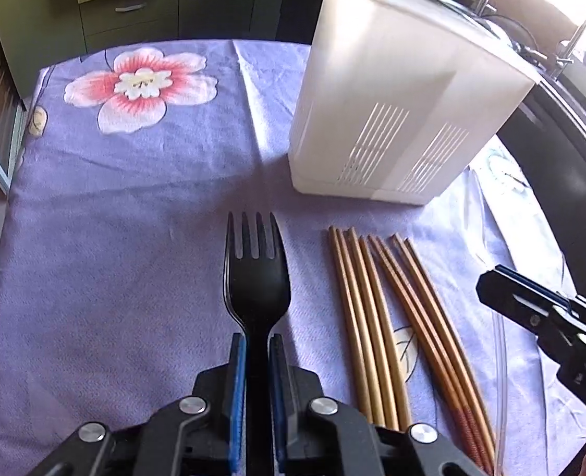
Question: Seen from the camera, which is farther off, the surface at column 235, row 134 or the surface at column 75, row 26? Answer in a sentence.
Answer: In this photo, of the surface at column 235, row 134 and the surface at column 75, row 26, the more distant one is the surface at column 75, row 26.

Question: Can you measure the surface at column 221, row 301 to the surface at column 235, row 134 in m? Answer in a sentence.
Answer: The distance from the surface at column 221, row 301 to the surface at column 235, row 134 is 0.149 meters.

Question: what is distance between the surface at column 75, row 26 and the surface at column 166, row 8
I need it in m. Answer in a sentence.
Answer: The 3D distance between the surface at column 75, row 26 and the surface at column 166, row 8 comes to 0.432 meters.

Question: what is distance of the surface at column 395, row 155 to the camera
I need it in m. Answer in a sentence.
Answer: As far as I can tell, the surface at column 395, row 155 is 0.210 meters from the camera.

Question: Tell me the distance between the camera and the surface at column 52, row 444. I need it in m. Answer in a sentence.
Answer: The camera sees the surface at column 52, row 444 at a depth of 0.114 meters.

Question: Guess how far the surface at column 111, row 22 is from the lens. I need it in m. Answer in a sentence.
Answer: The photo places the surface at column 111, row 22 at a depth of 1.054 meters.

Question: How far from the camera would you say the surface at column 221, row 301 is in m? Answer in a sentence.
Answer: The camera is separated from the surface at column 221, row 301 by 0.187 meters.

